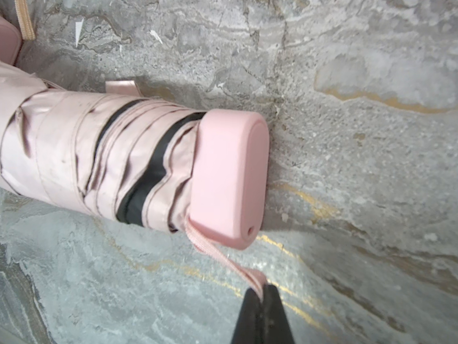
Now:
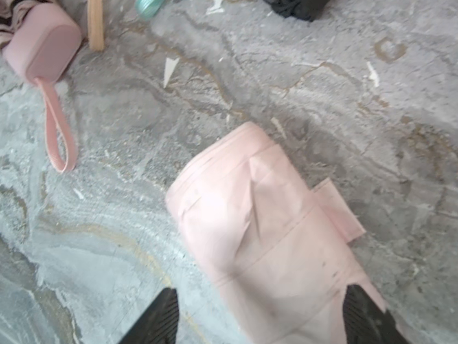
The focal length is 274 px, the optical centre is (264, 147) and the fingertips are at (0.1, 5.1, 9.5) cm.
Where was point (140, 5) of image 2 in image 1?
out of view
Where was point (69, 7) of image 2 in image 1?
[12, 18]
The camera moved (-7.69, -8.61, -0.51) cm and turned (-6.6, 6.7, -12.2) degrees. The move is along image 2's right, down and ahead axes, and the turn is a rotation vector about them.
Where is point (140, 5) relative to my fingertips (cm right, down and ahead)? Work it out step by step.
Match in image 1: out of view, so can't triangulate
Depth by eye ≈ 16.9 cm
Right of the camera ≈ -7.6 cm
Down from the camera ≈ -8.2 cm
From the fingertips = (right, down, depth) - fingertips = (-7.6, -8.2, 16.9) - (0.1, 5.1, 9.5) = (-7.7, -13.3, 7.4) cm
Between the fingers? no
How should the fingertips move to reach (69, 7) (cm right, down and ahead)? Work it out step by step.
Match in image 1: (12, 18)
Lens distortion: small
Without the rotation = (12, 18) rotated by (6.6, -6.7, 12.2) degrees = (-34, -110)
Shift in y = -110 - 7 = -117 px
Pixels from centre = -110 - 147 = -257 px
Depth = (focal length * move down - pixels from centre * move ahead) / shift = (274 * (-8.61) - (-257) * (-0.51)) / (-117) = (-2359.14 - 131.07) / (-117) = -2490.21 / (-117) = 21.3 cm
Right of the camera ≈ -15.2 cm
Down from the camera ≈ -10.1 cm
From the fingertips = (right, down, depth) - fingertips = (-15.2, -10.1, 21.3) - (0.1, 5.1, 9.5) = (-15.3, -15.2, 11.8) cm
Between the fingers? no
